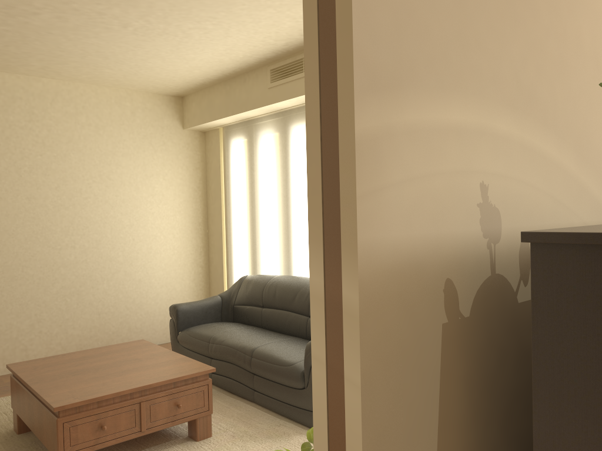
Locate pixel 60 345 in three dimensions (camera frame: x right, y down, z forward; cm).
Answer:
(-255, 127, 551)

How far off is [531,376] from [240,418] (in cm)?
315

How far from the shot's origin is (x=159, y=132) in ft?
20.5

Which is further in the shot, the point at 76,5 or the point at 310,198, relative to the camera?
the point at 76,5

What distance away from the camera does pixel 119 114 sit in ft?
19.4

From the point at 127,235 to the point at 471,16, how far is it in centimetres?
554

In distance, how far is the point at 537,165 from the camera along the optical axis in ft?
3.79

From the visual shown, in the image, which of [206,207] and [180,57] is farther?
[206,207]

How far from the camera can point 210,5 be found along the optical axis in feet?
12.0

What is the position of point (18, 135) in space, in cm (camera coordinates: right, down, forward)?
(-285, -91, 525)

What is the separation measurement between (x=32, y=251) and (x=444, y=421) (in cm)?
534

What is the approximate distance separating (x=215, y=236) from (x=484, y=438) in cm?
571

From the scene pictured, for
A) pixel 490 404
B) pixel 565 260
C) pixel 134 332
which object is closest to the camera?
pixel 565 260

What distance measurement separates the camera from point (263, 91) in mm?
5188

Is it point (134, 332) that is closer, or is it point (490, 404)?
point (490, 404)

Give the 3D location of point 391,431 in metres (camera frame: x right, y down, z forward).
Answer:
(0.14, 0.33, 0.83)

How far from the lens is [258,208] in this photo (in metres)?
5.79

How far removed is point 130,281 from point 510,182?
5537mm

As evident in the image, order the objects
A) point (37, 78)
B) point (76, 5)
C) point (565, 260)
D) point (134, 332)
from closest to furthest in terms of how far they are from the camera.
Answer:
point (565, 260), point (76, 5), point (37, 78), point (134, 332)

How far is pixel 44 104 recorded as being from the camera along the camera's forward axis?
541 centimetres

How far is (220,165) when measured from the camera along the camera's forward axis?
21.0 ft

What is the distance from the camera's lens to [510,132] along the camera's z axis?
108 centimetres

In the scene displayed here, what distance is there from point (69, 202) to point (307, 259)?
8.65 feet
